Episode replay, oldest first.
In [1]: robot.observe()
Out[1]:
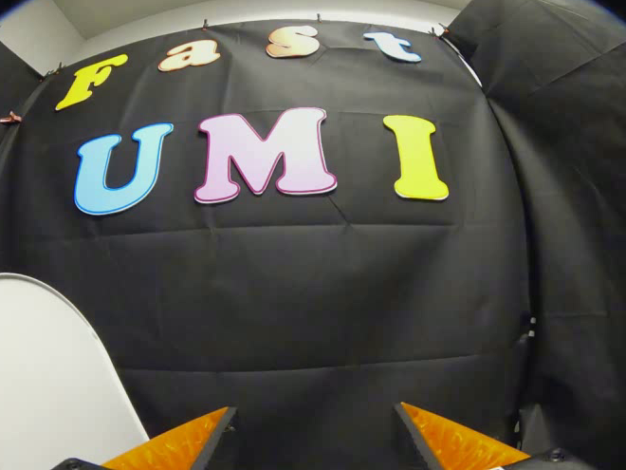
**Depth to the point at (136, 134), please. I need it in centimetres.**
75.4 cm

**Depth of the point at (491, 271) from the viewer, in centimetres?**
78.1 cm

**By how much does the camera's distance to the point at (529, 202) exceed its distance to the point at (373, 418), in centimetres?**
16.9 cm

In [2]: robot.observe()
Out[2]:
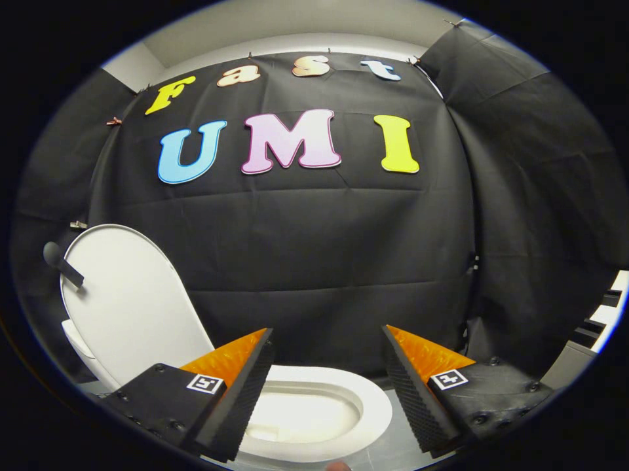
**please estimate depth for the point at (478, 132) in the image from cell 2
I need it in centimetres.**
64.3 cm

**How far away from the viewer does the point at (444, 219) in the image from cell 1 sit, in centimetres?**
79.8 cm

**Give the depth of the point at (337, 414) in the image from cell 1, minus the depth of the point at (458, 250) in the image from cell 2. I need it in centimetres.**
-11.3 cm

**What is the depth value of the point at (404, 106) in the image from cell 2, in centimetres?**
75.5 cm

